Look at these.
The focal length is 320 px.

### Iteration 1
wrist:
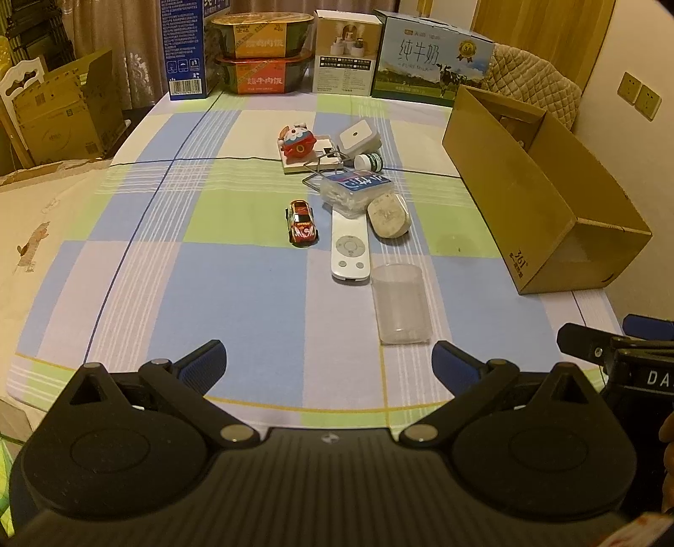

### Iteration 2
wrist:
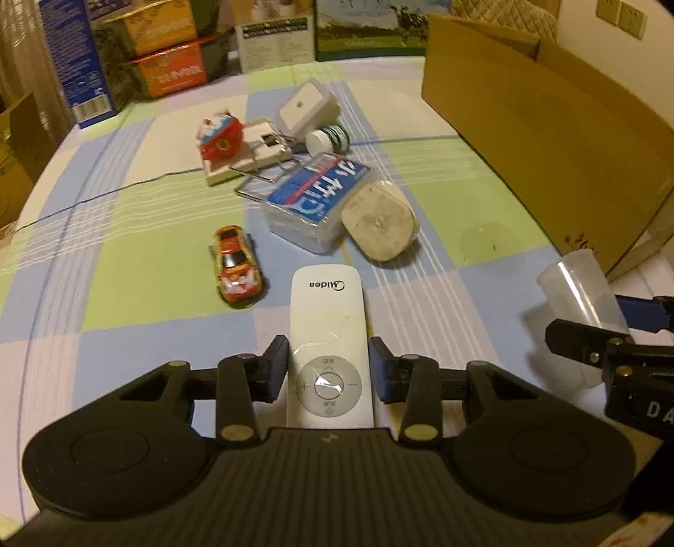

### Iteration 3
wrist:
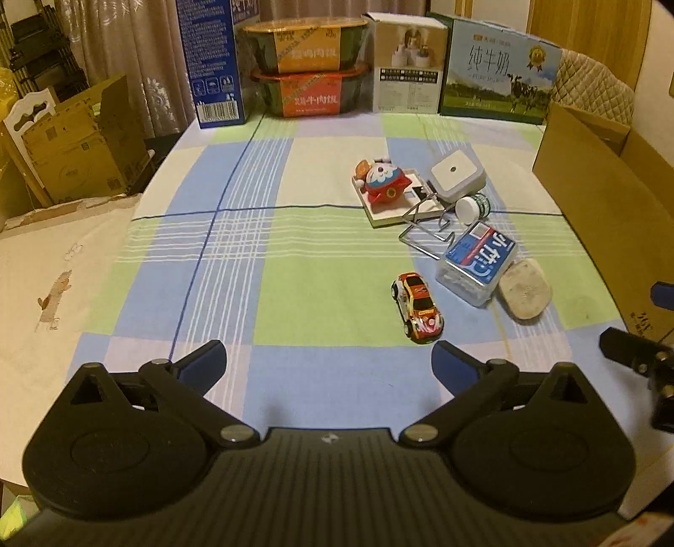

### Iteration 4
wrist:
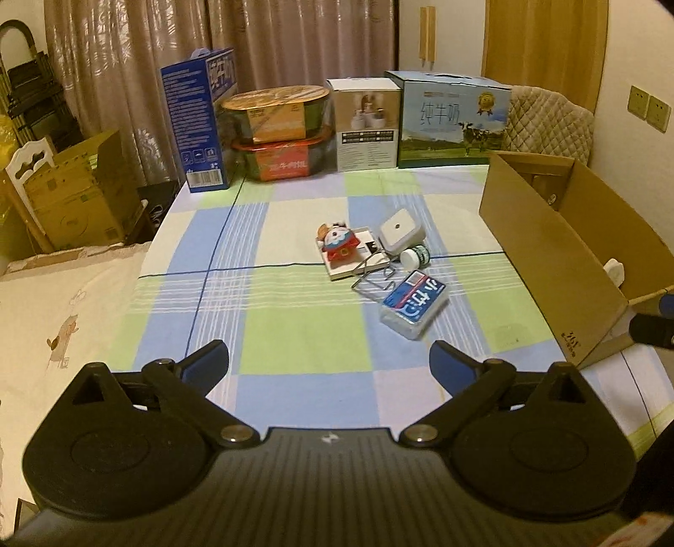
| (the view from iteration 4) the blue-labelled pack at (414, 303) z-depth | 13.8 inches. |
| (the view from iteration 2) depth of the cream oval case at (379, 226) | 8.0 inches. |
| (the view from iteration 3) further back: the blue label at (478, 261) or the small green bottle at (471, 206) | The small green bottle. |
